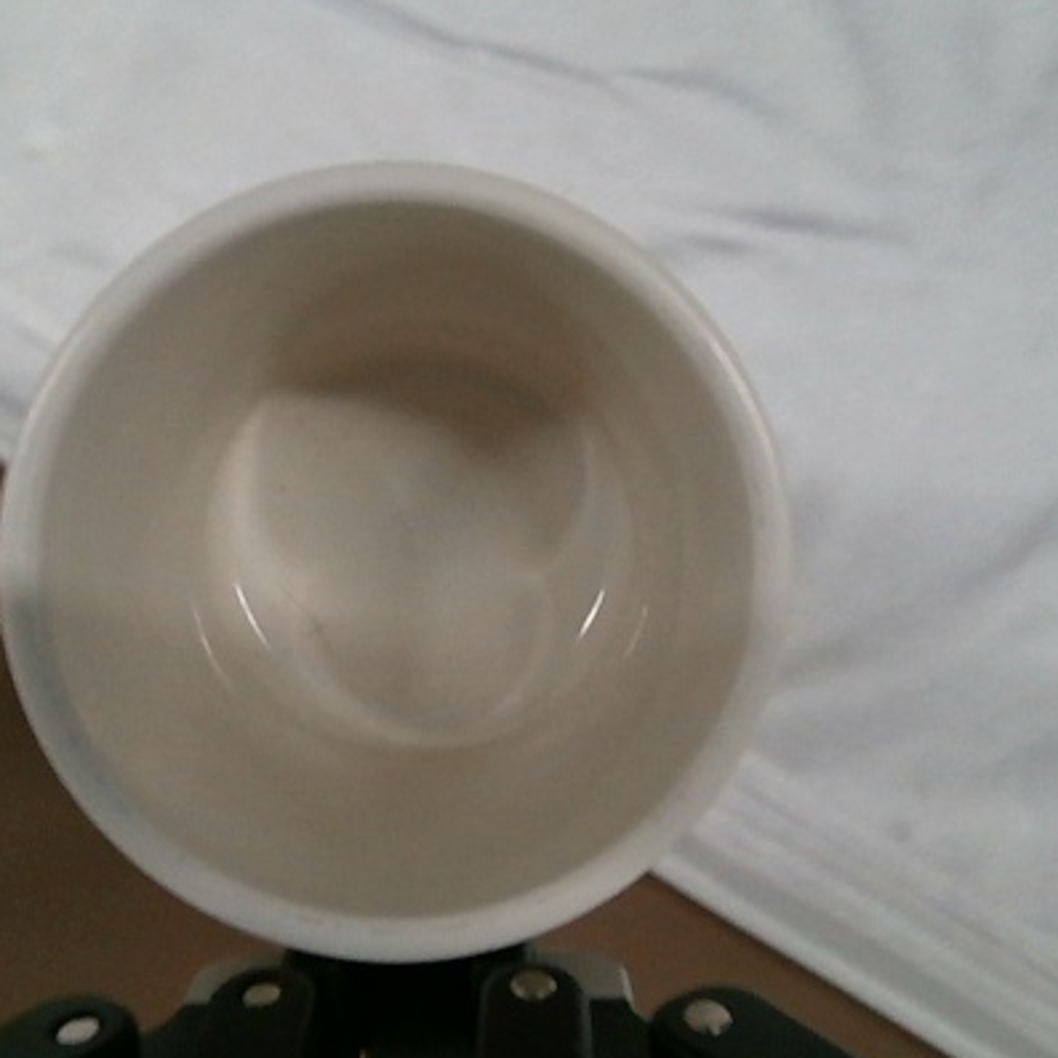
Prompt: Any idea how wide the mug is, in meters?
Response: 0.093

